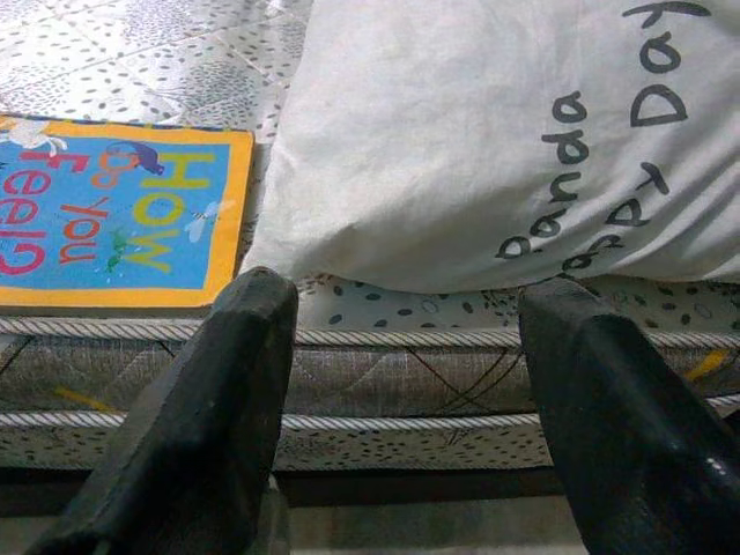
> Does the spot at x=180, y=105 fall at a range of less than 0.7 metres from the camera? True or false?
True.
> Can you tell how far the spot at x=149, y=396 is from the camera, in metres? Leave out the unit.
0.063
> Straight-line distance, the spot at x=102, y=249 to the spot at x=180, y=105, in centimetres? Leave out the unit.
17.0
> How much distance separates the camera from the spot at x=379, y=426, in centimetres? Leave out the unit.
31.2
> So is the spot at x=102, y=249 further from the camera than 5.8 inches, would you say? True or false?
True.
